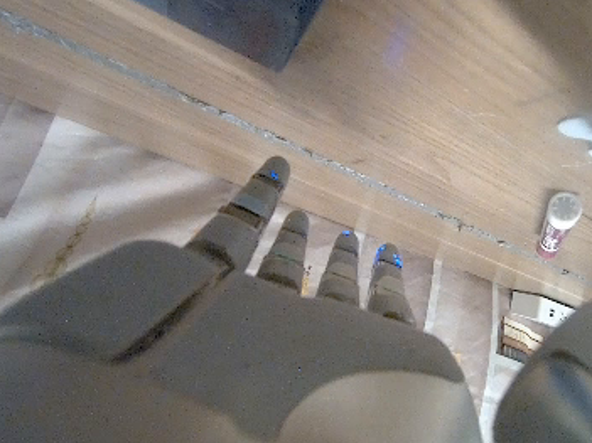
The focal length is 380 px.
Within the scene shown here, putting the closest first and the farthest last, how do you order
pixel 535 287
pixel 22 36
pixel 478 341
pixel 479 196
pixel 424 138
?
pixel 424 138
pixel 479 196
pixel 22 36
pixel 535 287
pixel 478 341

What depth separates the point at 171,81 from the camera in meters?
0.254

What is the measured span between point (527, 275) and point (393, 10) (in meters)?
0.491

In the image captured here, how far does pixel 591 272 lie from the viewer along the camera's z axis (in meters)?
0.335

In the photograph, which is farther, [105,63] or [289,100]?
[105,63]

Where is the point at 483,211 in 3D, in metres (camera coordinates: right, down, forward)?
(0.150, -0.007, 0.276)

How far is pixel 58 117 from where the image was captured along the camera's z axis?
495mm

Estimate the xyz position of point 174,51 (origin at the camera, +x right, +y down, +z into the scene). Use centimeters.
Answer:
(-5.9, -8.1, 21.1)

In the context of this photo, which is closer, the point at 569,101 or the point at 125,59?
the point at 569,101

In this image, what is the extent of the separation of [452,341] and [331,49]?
23.78 inches

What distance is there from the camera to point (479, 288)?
0.659 m

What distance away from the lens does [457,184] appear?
24.2 cm

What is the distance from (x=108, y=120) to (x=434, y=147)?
0.343m

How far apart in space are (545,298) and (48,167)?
763 millimetres

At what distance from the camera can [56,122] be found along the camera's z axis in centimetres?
49.6

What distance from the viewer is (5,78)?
1.298ft

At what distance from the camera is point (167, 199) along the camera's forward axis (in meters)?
0.518

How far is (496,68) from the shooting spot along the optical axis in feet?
0.390

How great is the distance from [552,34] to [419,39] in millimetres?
43

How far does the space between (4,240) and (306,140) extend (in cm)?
37.8

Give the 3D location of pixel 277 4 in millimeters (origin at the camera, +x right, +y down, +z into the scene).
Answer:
(-4, -54, 104)

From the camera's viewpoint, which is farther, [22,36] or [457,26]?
[22,36]

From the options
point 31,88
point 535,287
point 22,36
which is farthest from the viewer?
point 535,287
